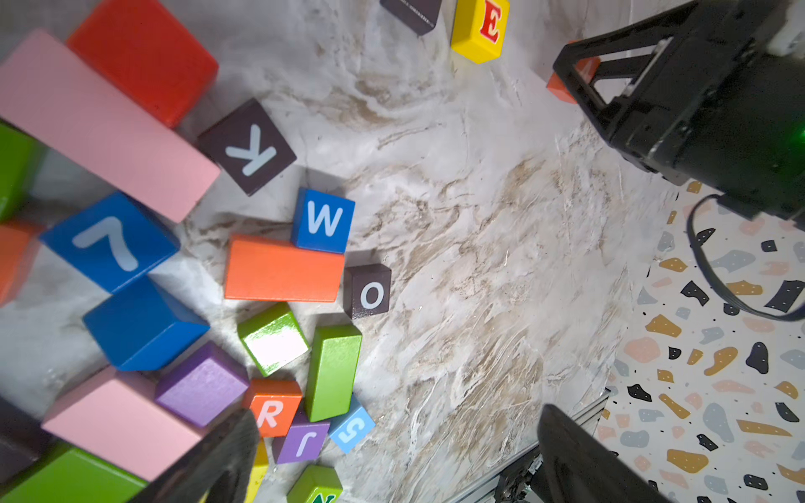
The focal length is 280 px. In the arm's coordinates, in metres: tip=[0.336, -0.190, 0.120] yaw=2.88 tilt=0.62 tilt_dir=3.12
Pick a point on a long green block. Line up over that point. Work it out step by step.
Long green block: pixel (336, 341)
Where the gripper would land: (301, 299)
Offset right in the picture ≈ 0.015 m
Offset up in the picture ≈ -0.027 m
Picture right, in the arm's axes = (cos(yaw), sin(yaw)) = (cos(2.88), sin(2.88)) = (-0.966, 0.259)
Picture up, in the arm's axes = (-sin(yaw), cos(yaw)) = (-0.259, -0.966)
Move = offset right × picture right + offset up × picture up = 0.015 × (-0.966, 0.259) + (-0.027) × (-0.259, -0.966) = (-0.007, 0.030) m
Target = tip + move = (0.336, -0.190) + (-0.007, 0.030) = (0.329, -0.160) m
Length of the move = √((-0.007)² + 0.030²) = 0.031 m
Lined up already (within 0.02 m)? 0.031 ≥ 0.02, so no
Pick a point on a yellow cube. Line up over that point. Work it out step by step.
Yellow cube: pixel (482, 16)
Where the gripper would land: (301, 299)
Offset right in the picture ≈ 0.117 m
Offset up in the picture ≈ 0.154 m
Picture right, in the arm's axes = (cos(yaw), sin(yaw)) = (cos(2.88), sin(2.88)) = (-0.966, 0.259)
Picture up, in the arm's axes = (-sin(yaw), cos(yaw)) = (-0.259, -0.966)
Move = offset right × picture right + offset up × picture up = 0.117 × (-0.966, 0.259) + 0.154 × (-0.259, -0.966) = (-0.153, -0.118) m
Target = tip + move = (0.336, -0.190) + (-0.153, -0.118) = (0.183, -0.308) m
Length of the move = √((-0.153)² + (-0.118)²) = 0.193 m
Lined up already (within 0.02 m)? 0.193 ≥ 0.02, so no
